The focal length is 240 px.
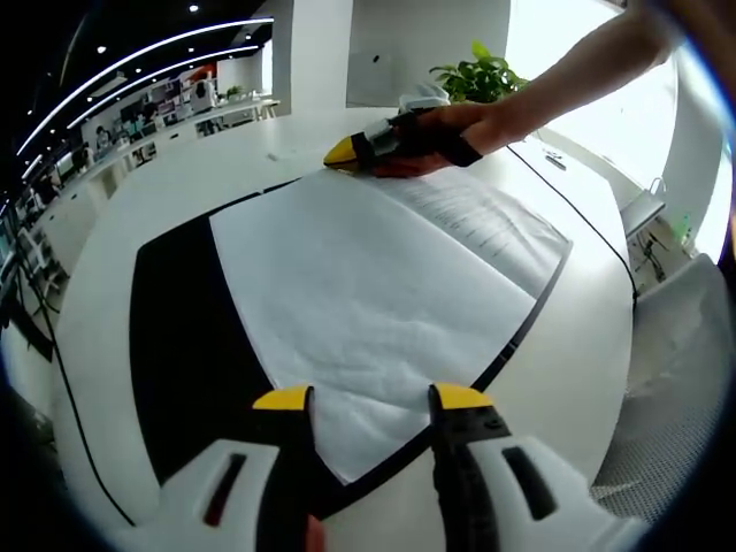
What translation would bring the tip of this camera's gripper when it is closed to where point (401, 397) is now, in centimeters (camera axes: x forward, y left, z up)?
(0.6, -1.3, -0.8)

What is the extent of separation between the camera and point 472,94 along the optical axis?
59.3 centimetres

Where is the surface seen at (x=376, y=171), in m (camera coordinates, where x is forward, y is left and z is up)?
(0.297, -0.007, 0.136)

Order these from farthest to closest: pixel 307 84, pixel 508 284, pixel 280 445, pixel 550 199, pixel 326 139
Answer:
pixel 307 84 > pixel 326 139 > pixel 550 199 > pixel 508 284 > pixel 280 445

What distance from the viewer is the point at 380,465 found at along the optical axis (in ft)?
0.31

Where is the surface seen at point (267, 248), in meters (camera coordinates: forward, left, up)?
(0.201, 0.092, 0.024)

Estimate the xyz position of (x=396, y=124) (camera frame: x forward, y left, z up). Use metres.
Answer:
(0.259, -0.031, 0.188)

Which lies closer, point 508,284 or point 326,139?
point 508,284

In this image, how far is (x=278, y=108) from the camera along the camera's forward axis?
2267mm

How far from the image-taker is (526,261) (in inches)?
7.89

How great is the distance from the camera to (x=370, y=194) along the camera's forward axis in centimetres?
26.1

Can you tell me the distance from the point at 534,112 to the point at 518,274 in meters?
0.18

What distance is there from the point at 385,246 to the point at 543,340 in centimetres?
15.4

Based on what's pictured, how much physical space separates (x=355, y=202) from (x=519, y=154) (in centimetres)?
68.3

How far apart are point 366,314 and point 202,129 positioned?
4.71 meters

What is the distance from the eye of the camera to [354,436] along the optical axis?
10.5 centimetres

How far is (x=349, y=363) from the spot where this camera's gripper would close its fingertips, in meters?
0.03

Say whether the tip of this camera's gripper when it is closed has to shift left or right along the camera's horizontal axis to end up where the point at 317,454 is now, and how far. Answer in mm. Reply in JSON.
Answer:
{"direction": "left", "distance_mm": 30}

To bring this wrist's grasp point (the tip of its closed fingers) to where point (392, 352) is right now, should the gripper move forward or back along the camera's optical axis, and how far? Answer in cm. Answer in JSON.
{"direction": "forward", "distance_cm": 2.4}

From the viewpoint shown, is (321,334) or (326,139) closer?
(321,334)

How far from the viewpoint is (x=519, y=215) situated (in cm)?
26.2

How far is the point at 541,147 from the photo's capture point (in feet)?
3.01

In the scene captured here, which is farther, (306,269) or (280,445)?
(306,269)

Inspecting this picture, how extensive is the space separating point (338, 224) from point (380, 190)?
78 mm

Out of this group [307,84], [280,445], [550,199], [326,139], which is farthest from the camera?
[307,84]

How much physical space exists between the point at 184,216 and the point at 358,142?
252mm

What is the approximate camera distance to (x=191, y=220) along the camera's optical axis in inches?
9.36
